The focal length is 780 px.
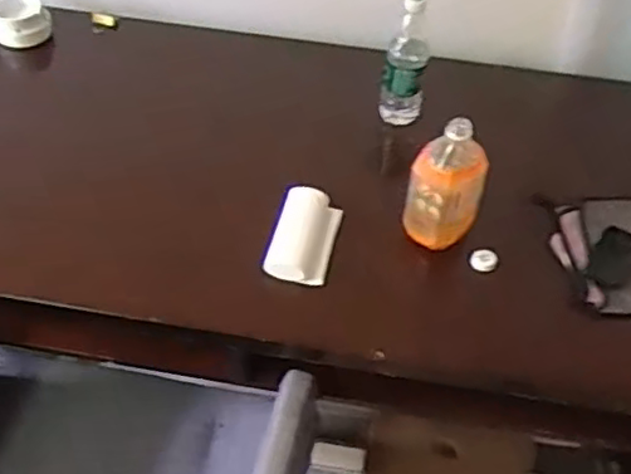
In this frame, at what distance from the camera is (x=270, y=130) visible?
1.364 metres

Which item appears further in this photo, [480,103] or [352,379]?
[480,103]

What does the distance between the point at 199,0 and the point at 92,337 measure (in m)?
0.656

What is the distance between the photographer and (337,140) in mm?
1335

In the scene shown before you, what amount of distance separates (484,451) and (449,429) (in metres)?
0.064

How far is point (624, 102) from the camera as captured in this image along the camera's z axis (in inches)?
54.31

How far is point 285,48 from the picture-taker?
146.3cm

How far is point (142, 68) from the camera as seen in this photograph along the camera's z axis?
1467mm

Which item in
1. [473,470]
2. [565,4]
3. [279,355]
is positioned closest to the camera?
[279,355]

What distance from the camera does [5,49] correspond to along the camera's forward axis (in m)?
1.424

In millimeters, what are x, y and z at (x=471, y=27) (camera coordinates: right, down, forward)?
(254, -341, 1266)

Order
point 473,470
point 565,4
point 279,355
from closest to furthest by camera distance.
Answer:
point 279,355 < point 473,470 < point 565,4

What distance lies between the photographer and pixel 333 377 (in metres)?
1.070

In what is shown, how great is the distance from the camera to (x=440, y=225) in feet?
3.556

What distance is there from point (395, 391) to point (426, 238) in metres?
0.221

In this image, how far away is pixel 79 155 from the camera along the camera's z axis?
4.626 ft

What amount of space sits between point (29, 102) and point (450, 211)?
83.0cm

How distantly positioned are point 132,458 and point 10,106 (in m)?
0.679

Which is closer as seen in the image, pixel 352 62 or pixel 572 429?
pixel 572 429

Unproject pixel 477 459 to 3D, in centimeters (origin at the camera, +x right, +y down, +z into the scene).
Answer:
(25.3, 34.8, 122.1)

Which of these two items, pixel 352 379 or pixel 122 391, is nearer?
pixel 352 379

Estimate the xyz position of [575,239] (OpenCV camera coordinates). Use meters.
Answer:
(0.388, 0.004, 1.166)

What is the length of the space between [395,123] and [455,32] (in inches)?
6.96
